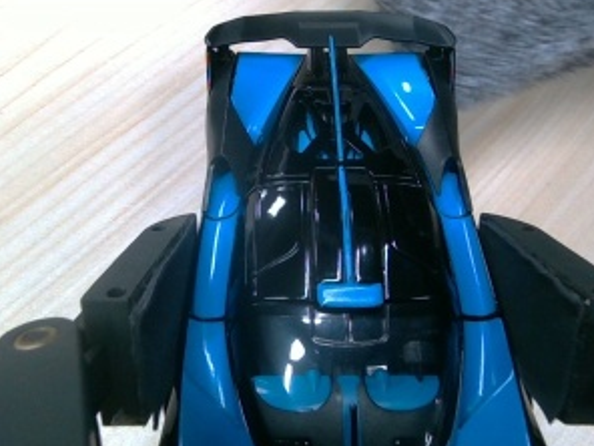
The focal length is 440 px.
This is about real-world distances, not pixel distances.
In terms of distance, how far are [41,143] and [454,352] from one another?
15.4 cm

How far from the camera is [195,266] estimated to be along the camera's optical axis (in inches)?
3.51

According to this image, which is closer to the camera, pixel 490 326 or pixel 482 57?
pixel 490 326

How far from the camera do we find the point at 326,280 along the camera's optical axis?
84mm

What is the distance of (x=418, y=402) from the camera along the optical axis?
0.254 feet

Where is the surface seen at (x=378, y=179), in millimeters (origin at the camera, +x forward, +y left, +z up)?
(91, -17, 9)

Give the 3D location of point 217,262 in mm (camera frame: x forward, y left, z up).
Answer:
(88, 16, -8)

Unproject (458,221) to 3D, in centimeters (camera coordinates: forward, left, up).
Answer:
(8.8, -3.3, 0.0)

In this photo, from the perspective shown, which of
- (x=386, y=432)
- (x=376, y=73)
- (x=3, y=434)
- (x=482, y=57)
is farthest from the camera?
(x=482, y=57)

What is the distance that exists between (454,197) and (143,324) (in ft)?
0.21

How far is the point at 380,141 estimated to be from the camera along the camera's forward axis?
0.10 meters

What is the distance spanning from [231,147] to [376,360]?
0.05 metres

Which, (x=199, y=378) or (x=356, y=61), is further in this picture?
(x=356, y=61)

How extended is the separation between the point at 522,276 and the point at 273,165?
5.2 cm

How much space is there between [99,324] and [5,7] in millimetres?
173

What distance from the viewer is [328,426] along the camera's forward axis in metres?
0.08

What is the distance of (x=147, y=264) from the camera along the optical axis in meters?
0.07

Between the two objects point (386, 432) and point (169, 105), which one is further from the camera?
point (169, 105)

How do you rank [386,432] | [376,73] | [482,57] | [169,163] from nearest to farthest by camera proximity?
[386,432], [376,73], [482,57], [169,163]

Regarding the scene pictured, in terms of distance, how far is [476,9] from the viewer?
13.5 cm

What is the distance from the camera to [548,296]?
0.225ft

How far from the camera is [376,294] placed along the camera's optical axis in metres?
0.08

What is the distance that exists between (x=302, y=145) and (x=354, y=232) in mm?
22
